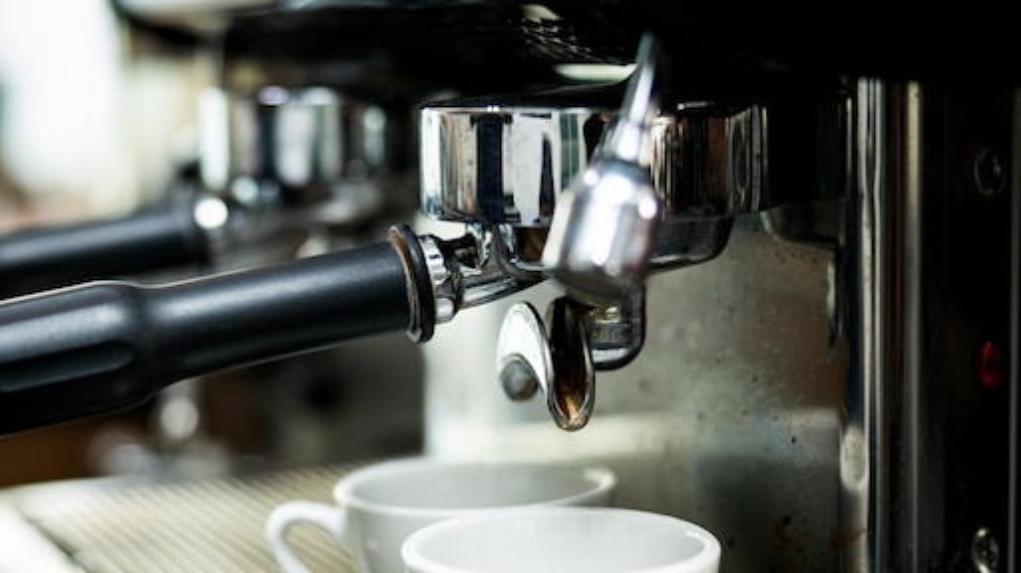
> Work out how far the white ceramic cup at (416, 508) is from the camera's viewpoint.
The depth is 809 millimetres.
